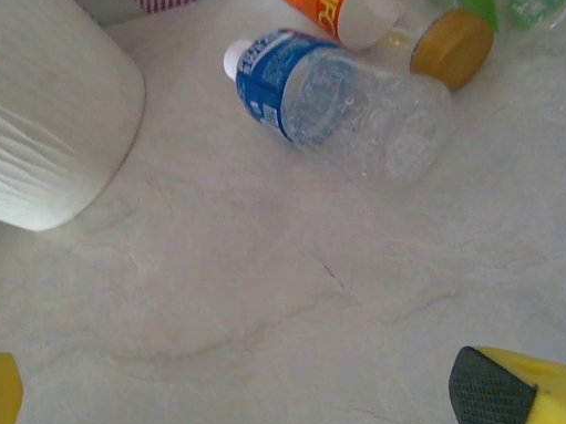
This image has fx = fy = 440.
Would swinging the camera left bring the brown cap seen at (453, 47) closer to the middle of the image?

no

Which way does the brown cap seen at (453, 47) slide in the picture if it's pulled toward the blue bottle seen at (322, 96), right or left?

left

